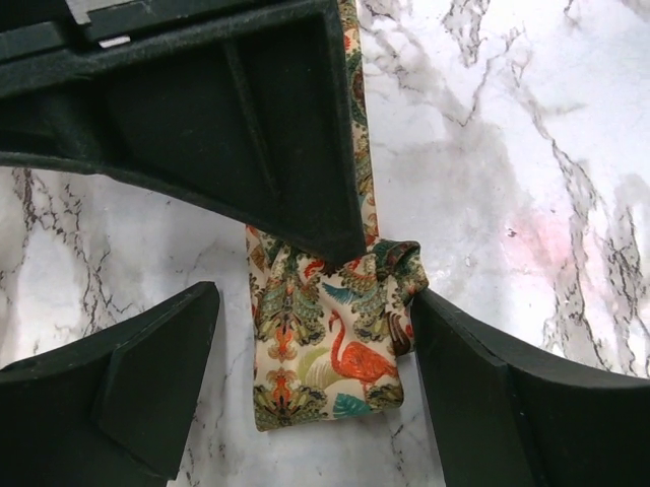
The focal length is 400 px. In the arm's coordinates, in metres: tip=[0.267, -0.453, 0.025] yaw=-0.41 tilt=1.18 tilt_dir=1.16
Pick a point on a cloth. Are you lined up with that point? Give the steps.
Cloth: pixel (332, 325)
Where the gripper would land if lowered straight down: (310, 298)
Error right in the image: about 0.008 m
Error up in the image: about -0.012 m
Image right, in the arm's axes = (cos(yaw), sin(yaw)) = (cos(-0.41), sin(-0.41)) = (0.917, -0.399)
Image up, in the arm's axes = (-sin(yaw), cos(yaw)) = (0.399, 0.917)
Move = error right * image right + error up * image up = 0.008 * (0.917, -0.399) + (-0.012) * (0.399, 0.917) = (0.003, -0.014) m
New position = tip + move = (0.267, -0.453) + (0.003, -0.014) = (0.270, -0.467) m
Distance to move = sqrt(0.003^2 + (-0.014)^2) = 0.014 m
Lined up (within 0.02 m)? 0.014 < 0.02, so yes
